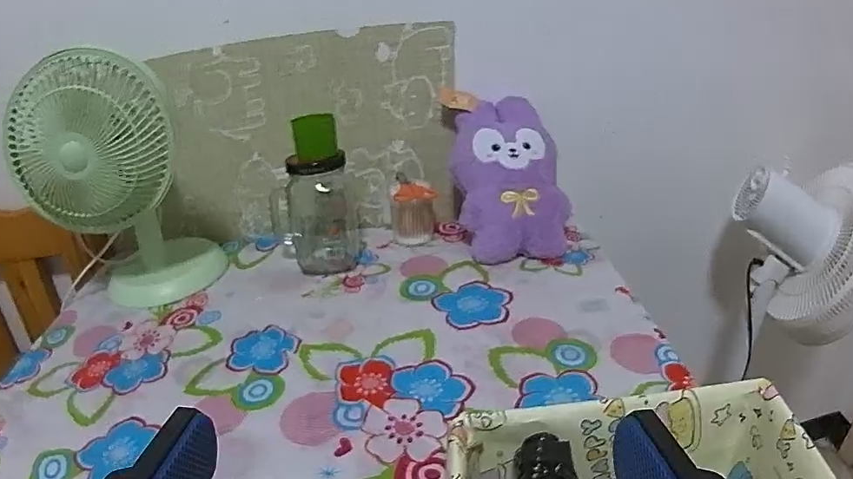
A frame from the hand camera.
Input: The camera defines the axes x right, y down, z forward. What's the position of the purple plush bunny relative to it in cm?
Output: [10.6, -12.9, 62.6]
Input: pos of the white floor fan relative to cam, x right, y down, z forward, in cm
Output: [59.5, -4.7, 58.3]
